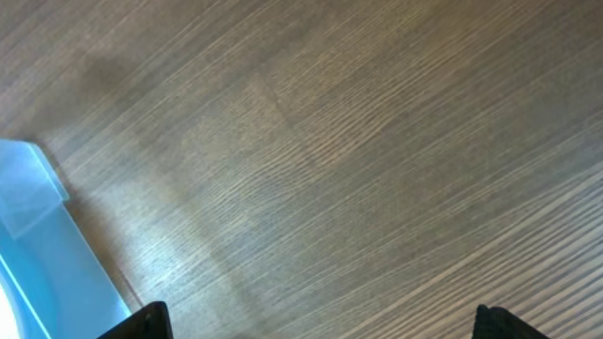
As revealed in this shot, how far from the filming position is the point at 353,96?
35.3cm

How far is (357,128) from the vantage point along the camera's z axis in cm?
35.4

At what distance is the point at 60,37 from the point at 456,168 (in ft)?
1.233

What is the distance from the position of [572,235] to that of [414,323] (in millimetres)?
139

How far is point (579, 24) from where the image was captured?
12.08 inches

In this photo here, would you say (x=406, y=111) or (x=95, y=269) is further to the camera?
(x=95, y=269)

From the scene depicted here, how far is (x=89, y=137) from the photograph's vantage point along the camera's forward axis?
418 millimetres

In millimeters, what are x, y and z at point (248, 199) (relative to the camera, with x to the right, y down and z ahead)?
(-45, 25, 381)

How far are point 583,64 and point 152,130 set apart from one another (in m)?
0.357

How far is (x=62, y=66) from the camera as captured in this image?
422mm

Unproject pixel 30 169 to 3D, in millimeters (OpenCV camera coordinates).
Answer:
(-243, 0, 412)

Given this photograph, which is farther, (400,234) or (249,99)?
(249,99)

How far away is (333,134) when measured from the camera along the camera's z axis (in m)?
0.359

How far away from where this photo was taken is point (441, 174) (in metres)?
0.338

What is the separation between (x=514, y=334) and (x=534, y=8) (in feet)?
1.033

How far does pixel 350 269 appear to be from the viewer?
0.361 metres

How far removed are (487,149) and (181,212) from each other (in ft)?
0.865

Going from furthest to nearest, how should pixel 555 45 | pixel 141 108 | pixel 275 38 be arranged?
pixel 141 108
pixel 275 38
pixel 555 45

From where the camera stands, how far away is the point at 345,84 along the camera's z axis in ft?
1.162

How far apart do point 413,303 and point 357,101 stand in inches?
6.64

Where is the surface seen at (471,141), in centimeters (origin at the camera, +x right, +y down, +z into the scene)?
(13.2, -2.2, 33.1)

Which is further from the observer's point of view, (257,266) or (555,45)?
(257,266)

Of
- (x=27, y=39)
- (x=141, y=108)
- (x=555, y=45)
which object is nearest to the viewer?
(x=555, y=45)
